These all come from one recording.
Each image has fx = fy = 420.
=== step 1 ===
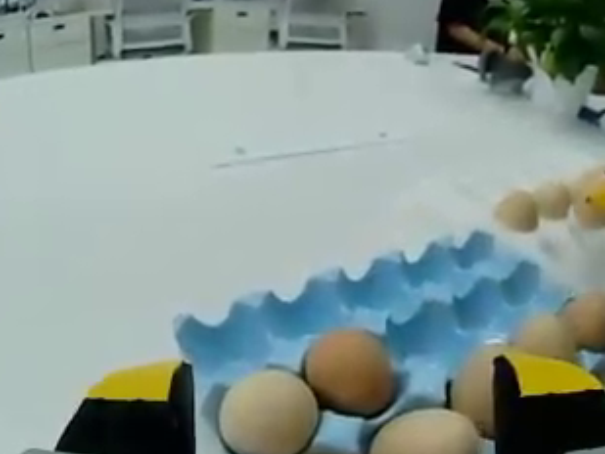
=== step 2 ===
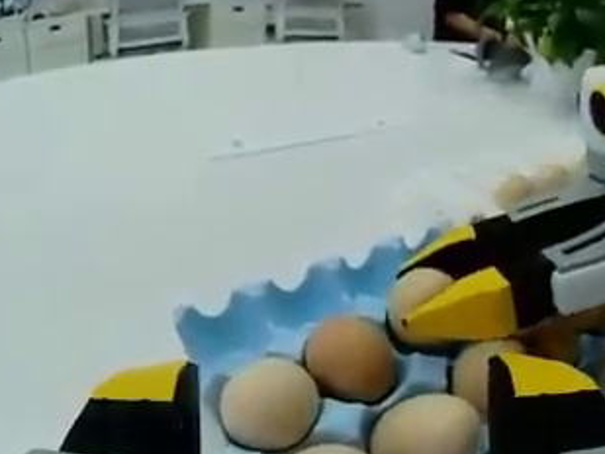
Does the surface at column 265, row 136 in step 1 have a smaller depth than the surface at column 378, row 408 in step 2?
No.
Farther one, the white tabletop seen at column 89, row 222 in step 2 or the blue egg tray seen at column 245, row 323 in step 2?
The white tabletop.
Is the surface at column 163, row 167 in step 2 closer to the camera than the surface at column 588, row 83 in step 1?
Yes.
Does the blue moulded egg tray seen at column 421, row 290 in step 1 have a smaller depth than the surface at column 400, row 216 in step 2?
Yes.
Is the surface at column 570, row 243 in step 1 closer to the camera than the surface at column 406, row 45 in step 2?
Yes.
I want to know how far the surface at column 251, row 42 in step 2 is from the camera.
252.3 cm.
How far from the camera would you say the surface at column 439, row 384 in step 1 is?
18.0 cm.
